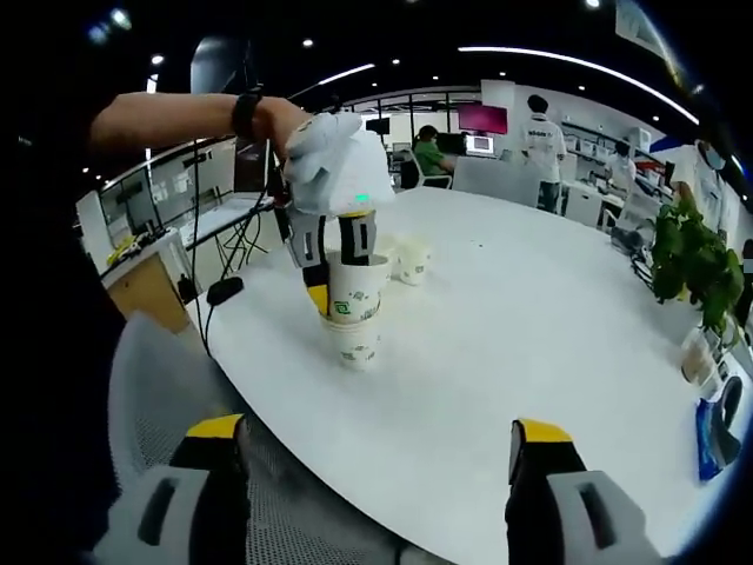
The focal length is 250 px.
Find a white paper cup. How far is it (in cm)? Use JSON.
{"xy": [357, 285], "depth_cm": 24.9}
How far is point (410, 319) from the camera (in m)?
0.40
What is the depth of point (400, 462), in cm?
22.0
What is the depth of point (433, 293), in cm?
44.9
